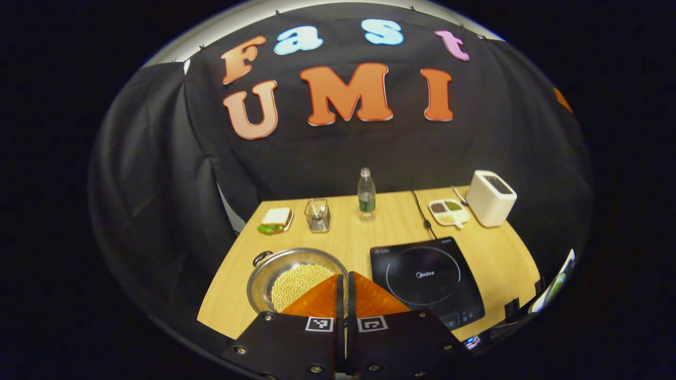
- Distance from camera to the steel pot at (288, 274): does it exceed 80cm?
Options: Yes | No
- No
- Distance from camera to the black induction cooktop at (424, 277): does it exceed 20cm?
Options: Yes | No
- Yes
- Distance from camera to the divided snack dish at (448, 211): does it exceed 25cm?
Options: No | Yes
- Yes
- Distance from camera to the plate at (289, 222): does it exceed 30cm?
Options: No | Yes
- Yes
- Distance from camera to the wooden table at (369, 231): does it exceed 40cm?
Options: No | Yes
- Yes
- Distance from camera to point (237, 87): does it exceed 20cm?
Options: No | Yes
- Yes
